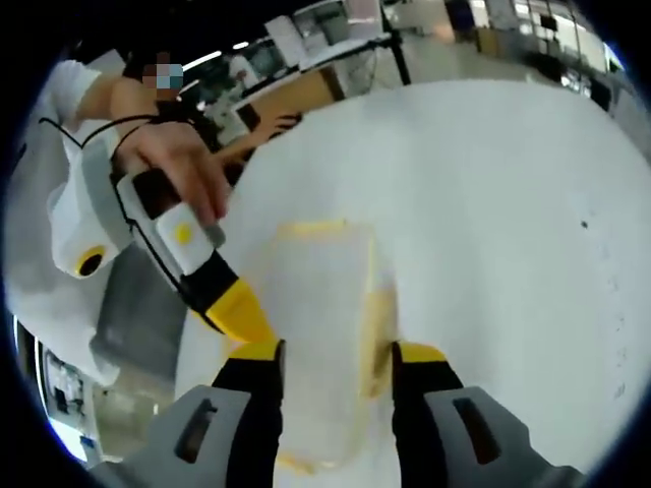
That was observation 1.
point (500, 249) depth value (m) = 0.161
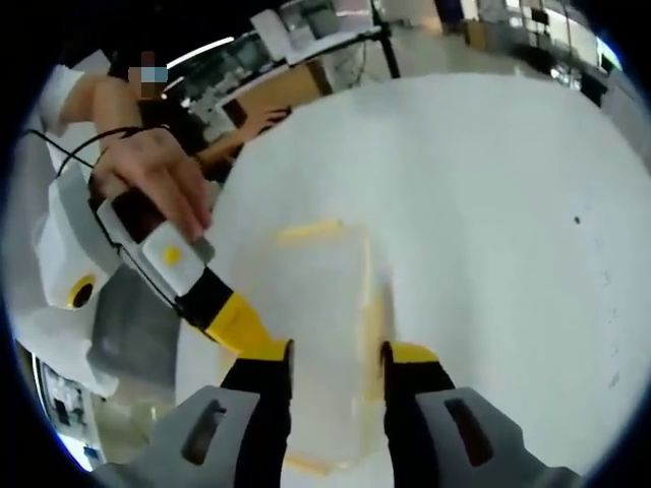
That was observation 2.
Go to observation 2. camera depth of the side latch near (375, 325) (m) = 0.180
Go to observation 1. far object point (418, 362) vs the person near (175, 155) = person near (175, 155)
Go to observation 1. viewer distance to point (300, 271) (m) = 0.243
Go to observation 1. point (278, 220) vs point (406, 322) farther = point (278, 220)
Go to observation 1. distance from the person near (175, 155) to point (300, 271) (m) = 0.179
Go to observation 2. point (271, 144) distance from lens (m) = 0.434
